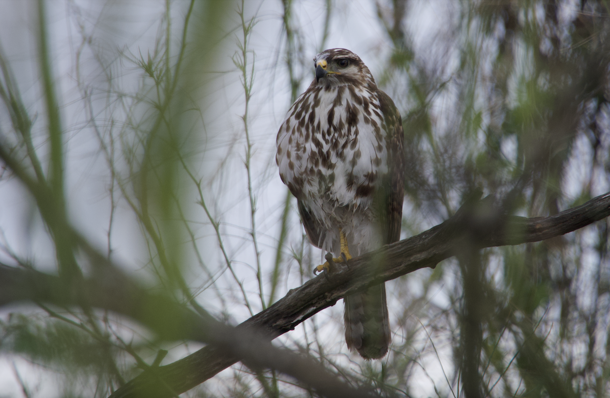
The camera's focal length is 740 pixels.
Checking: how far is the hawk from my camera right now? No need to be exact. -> Its depth is about 108 centimetres.
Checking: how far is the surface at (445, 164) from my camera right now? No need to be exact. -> Its depth is about 60 centimetres.
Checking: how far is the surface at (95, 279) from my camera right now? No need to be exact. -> Its depth is about 49 centimetres.
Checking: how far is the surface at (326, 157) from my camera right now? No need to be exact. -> Its depth is about 108 centimetres.
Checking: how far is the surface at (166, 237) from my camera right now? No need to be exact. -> Its depth is about 47 centimetres.
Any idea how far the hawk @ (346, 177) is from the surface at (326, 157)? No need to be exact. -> Best guess: 4 centimetres.
